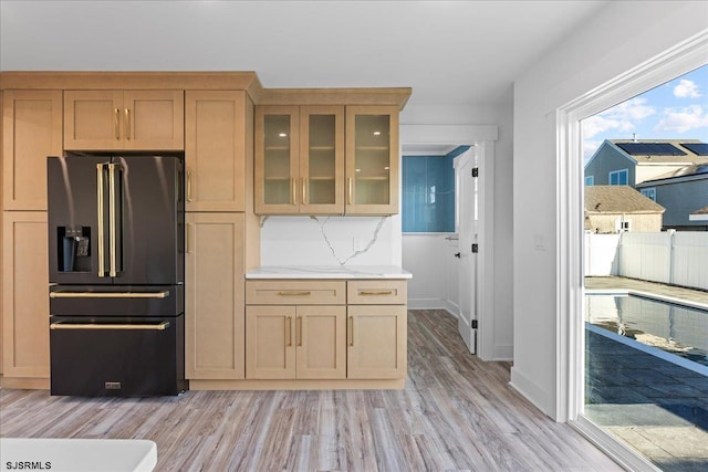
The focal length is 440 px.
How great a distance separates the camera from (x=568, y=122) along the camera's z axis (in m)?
2.74

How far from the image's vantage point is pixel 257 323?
3.29 m

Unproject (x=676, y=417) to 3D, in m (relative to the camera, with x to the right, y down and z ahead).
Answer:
(1.52, 0.86, 2.07)

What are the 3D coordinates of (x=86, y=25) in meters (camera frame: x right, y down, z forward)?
(-1.52, -1.19, 2.49)

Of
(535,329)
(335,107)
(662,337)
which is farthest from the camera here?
(335,107)

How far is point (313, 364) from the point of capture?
331 centimetres

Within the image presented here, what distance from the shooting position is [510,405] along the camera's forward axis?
3041mm

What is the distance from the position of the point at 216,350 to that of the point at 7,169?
2.05 m

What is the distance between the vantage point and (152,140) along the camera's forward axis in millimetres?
3229

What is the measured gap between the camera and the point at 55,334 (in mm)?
3062

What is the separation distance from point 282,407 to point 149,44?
252 cm

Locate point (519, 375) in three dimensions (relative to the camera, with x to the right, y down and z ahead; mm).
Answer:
(1252, 1055, 3314)

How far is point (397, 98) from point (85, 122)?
2.39 meters

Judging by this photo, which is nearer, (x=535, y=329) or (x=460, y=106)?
(x=535, y=329)

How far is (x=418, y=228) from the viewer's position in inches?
254

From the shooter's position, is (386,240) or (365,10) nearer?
(365,10)

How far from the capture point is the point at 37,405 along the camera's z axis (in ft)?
9.99

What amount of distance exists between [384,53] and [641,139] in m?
1.58

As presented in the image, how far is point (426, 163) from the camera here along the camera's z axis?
6469mm

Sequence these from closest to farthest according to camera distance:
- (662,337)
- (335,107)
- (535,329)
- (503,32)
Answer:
(662,337), (503,32), (535,329), (335,107)

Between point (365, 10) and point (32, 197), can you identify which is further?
point (32, 197)

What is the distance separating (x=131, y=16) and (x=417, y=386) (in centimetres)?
310

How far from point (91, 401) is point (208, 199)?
5.45 ft
